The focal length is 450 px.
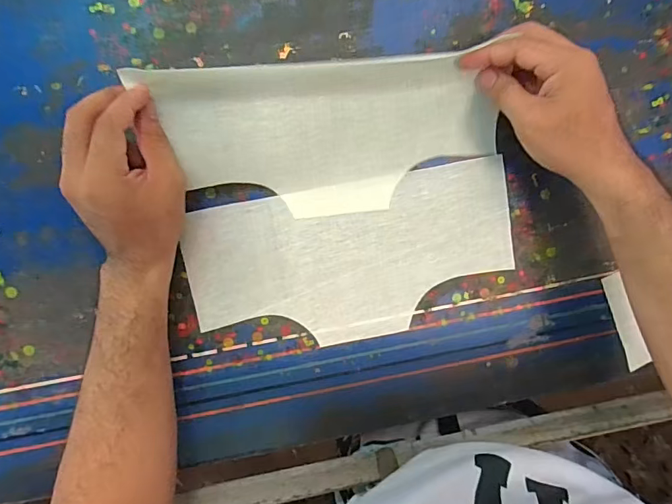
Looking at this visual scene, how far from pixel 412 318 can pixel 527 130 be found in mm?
200

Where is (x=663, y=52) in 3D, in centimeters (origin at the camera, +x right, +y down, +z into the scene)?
(30.7, -18.7, 41.6)

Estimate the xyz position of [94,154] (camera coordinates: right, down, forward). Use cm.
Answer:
(-17.0, -6.9, 31.7)

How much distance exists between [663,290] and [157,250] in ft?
1.28

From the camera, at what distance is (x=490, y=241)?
434 millimetres

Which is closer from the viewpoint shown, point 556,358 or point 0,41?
point 0,41

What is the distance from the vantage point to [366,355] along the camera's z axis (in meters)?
0.45

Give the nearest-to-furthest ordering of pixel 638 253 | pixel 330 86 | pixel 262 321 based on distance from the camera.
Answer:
pixel 638 253, pixel 330 86, pixel 262 321

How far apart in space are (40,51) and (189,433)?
0.38m

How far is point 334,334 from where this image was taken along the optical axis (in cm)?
43.8

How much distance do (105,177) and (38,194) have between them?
0.14 meters

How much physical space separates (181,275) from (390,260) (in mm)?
197

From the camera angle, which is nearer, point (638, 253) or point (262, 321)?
point (638, 253)

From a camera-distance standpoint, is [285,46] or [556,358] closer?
[285,46]

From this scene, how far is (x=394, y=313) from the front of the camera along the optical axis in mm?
439

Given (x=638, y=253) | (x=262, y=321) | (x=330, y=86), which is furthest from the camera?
(x=262, y=321)

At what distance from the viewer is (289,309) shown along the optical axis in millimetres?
433

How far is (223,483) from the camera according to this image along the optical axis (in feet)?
1.50

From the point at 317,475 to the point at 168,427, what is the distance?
6.30 inches

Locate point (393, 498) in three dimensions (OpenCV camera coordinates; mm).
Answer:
(46, 196, 355)

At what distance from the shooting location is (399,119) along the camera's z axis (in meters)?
0.40

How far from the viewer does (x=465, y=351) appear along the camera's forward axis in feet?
1.48

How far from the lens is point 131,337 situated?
0.36m
